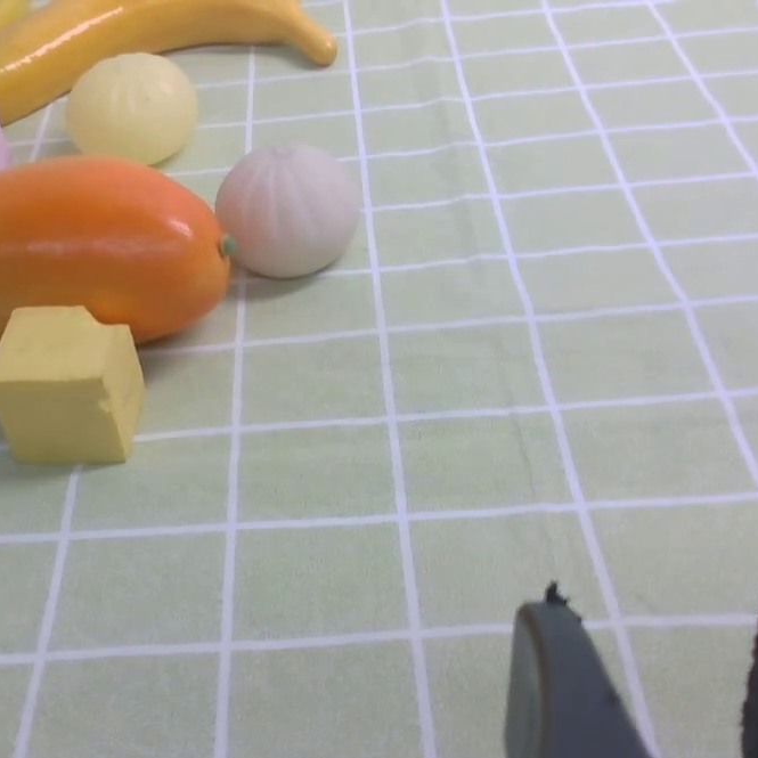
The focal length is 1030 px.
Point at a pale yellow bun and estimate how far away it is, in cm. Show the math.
Position in the image: (130, 108)
Edge pixels: (68, 95), (197, 117)
Span in the image = √((197 − 68)² + (117 − 95)²) = 131 px
True span ≈ 5.4 cm
Depth = focal length × true span / span in the image = 1030 × 5.4 / 131 = 42.5 cm
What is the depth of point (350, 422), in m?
0.316
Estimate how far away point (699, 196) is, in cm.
38.1
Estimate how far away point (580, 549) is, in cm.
27.2
